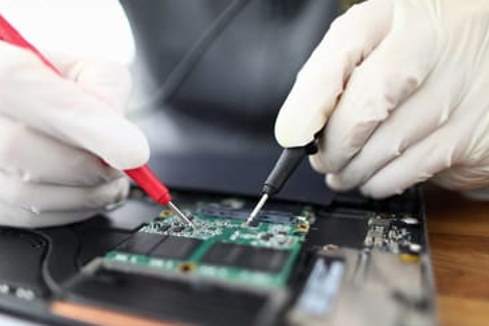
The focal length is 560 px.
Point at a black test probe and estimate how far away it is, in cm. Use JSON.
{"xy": [282, 173], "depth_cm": 26.3}
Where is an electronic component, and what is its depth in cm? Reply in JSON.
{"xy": [218, 246], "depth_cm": 21.9}
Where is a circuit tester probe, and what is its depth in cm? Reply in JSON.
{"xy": [4, 35], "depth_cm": 24.3}
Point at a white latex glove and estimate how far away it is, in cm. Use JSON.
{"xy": [421, 94], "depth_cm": 26.4}
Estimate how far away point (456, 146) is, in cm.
26.9
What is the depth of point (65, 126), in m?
0.23
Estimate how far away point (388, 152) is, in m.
0.27
